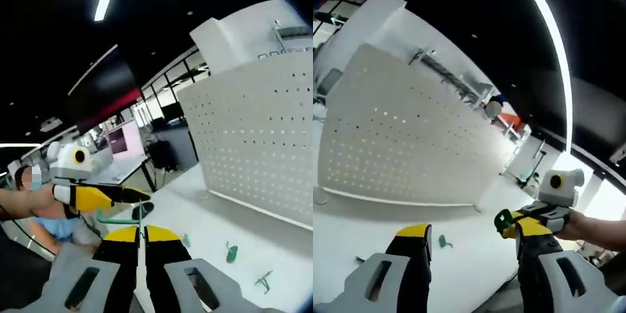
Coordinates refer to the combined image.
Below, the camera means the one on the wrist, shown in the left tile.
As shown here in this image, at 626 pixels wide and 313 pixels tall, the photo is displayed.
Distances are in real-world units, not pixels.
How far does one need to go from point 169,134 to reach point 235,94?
2.363m

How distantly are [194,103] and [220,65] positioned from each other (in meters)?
2.508

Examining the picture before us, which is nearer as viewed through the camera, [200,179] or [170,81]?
[200,179]

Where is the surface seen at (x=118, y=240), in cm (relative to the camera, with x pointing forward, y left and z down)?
(7.6, 2.3, 5.5)

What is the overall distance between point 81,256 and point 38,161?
584.5 cm

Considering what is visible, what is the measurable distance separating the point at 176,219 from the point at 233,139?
30.1cm

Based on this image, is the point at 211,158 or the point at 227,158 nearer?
the point at 227,158

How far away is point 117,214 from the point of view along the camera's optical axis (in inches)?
22.01

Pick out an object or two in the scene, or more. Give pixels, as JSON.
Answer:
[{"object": "green hook", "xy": [119, 222]}]

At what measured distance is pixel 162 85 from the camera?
4589 millimetres

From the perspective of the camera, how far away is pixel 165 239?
8.1 centimetres

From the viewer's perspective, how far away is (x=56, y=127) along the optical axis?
4484mm

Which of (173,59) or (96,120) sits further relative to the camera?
(173,59)

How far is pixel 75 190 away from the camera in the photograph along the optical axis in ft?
0.507

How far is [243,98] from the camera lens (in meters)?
0.232

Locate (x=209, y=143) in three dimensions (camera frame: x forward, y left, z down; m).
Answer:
(0.389, -0.159, -0.040)

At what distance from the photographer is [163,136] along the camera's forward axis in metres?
2.767

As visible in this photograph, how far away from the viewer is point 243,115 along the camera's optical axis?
253 millimetres
